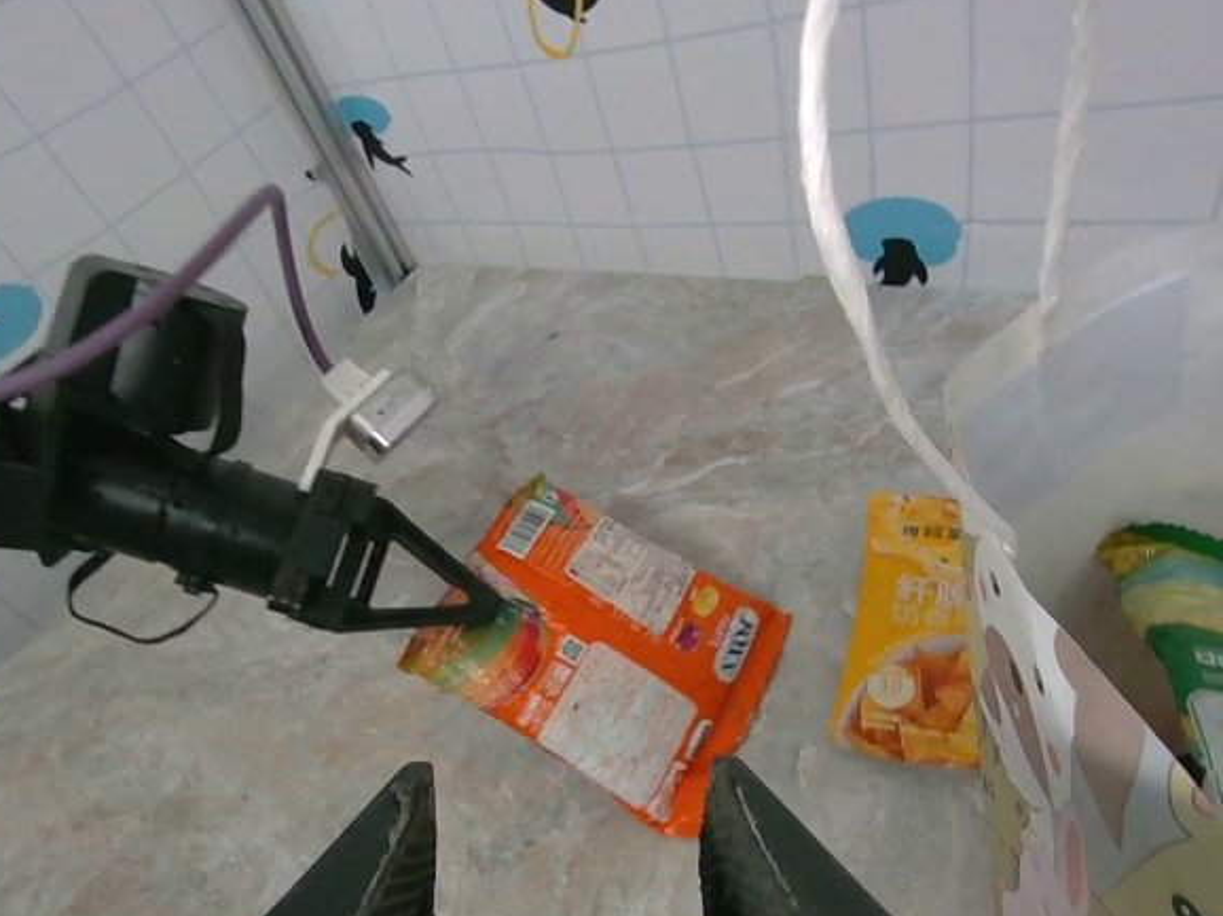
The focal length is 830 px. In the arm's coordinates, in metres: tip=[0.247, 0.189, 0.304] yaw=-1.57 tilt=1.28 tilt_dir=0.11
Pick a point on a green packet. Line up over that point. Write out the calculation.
Green packet: pixel (1164, 606)
Spot straight below the gripper: below the image
Error right in the image ≈ 0.113 m
Error up in the image ≈ 0.081 m
Image right, in the arm's axes = (cos(yaw), sin(yaw)) = (cos(-1.57), sin(-1.57)) = (0.001, -1.000)
Image up, in the arm's axes = (-sin(yaw), cos(yaw)) = (1.000, 0.001)
Move = error right × image right + error up × image up = 0.113 × (0.001, -1.000) + 0.081 × (1.000, 0.001) = (0.081, -0.113) m
New position = tip + move = (0.247, 0.189) + (0.081, -0.113) = (0.328, 0.076) m
Distance to move = √(0.081² + (-0.113)²) = 0.139 m
Already lined up (within 0.02 m)? 0.139 ≥ 0.02, so no
